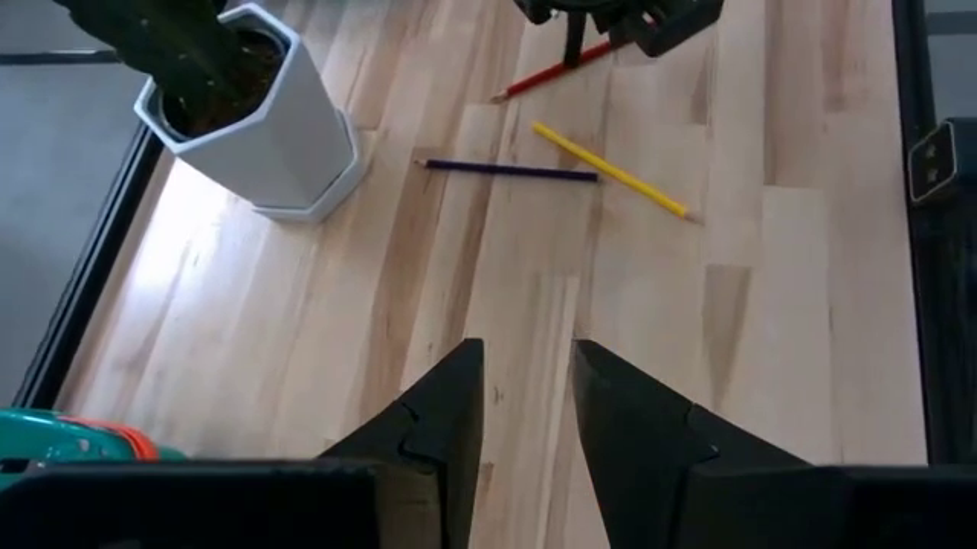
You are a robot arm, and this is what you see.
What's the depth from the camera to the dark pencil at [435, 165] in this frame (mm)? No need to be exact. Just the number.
470
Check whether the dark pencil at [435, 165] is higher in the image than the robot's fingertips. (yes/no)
Yes
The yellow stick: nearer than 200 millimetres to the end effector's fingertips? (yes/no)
No
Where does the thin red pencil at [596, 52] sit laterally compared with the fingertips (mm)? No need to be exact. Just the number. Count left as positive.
-88
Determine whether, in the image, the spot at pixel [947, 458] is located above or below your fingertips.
Below
